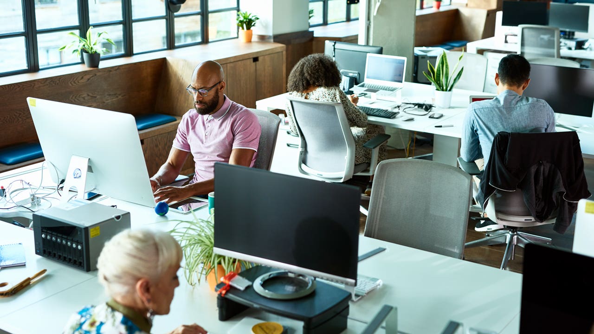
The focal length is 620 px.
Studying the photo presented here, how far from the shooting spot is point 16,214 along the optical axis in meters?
2.77

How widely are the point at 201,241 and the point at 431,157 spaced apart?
3.88m

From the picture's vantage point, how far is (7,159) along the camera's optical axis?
4.32m

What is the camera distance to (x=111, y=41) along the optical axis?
5305 mm

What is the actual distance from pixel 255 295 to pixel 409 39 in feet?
15.5

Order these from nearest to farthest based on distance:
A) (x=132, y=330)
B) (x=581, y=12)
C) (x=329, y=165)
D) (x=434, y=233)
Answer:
(x=132, y=330), (x=434, y=233), (x=329, y=165), (x=581, y=12)

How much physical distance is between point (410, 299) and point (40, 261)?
136cm

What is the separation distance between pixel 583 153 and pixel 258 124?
221cm

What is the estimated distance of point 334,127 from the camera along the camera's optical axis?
397cm

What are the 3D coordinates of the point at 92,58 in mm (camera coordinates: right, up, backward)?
(-1713, 910, -5145)

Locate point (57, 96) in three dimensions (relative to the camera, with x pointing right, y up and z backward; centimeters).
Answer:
(-191, 56, -490)

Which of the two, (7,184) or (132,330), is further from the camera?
(7,184)

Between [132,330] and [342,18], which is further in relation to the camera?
[342,18]

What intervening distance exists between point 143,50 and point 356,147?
9.03ft

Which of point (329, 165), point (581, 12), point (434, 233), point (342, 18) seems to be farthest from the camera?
point (342, 18)

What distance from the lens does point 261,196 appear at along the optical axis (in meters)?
1.90

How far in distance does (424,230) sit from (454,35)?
847 cm

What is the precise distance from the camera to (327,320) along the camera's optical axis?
178cm

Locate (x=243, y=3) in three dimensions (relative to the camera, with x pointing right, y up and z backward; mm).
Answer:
(-610, 1868, -7008)

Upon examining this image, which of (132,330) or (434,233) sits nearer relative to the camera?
(132,330)

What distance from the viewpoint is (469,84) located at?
538cm

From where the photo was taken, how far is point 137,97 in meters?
5.60

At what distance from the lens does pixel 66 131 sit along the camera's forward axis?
2.58 meters
